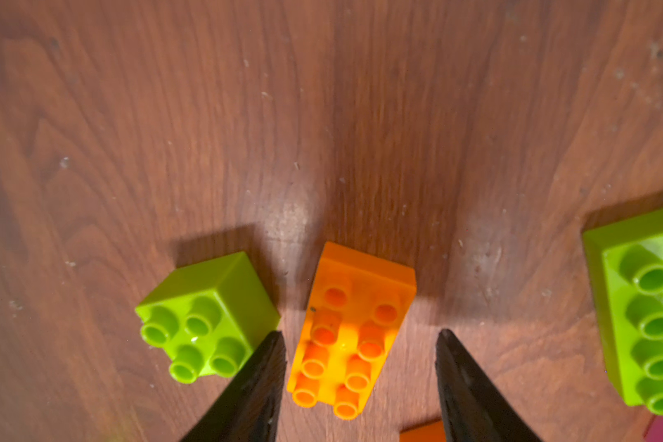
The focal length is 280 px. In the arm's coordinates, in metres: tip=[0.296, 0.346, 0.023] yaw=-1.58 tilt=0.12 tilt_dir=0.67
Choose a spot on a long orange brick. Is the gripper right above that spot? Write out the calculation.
Long orange brick: at (352, 332)
Spot straight below the gripper: (365, 348)
Offset right in the picture: about -0.005 m
Offset up in the picture: about 0.008 m
Picture right, in the arm's axes = (cos(yaw), sin(yaw)) = (cos(-1.58), sin(-1.58)) = (-0.009, -1.000)
Picture up, in the arm's axes = (-sin(yaw), cos(yaw)) = (1.000, -0.009)
Move = offset right * picture right + offset up * picture up = -0.005 * (-0.009, -1.000) + 0.008 * (1.000, -0.009) = (0.008, 0.005) m
Goal = tip + move = (0.296, 0.346) + (0.008, 0.005) = (0.304, 0.351) m
Length of the move = sqrt(0.008^2 + 0.005^2) = 0.009 m
Lined up (within 0.02 m)? 0.009 < 0.02, so yes
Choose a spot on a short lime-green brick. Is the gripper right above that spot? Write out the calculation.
Short lime-green brick: at (207, 318)
Spot straight below the gripper: (365, 348)
Offset right in the picture: about -0.046 m
Offset up in the picture: about 0.019 m
Picture right, in the arm's axes = (cos(yaw), sin(yaw)) = (cos(-1.58), sin(-1.58)) = (-0.009, -1.000)
Picture up, in the arm's axes = (-sin(yaw), cos(yaw)) = (1.000, -0.009)
Move = offset right * picture right + offset up * picture up = -0.046 * (-0.009, -1.000) + 0.019 * (1.000, -0.009) = (0.019, 0.046) m
Goal = tip + move = (0.296, 0.346) + (0.019, 0.046) = (0.315, 0.392) m
Length of the move = sqrt(0.019^2 + 0.046^2) = 0.050 m
Lined up (within 0.02 m)? 0.050 >= 0.02, so no
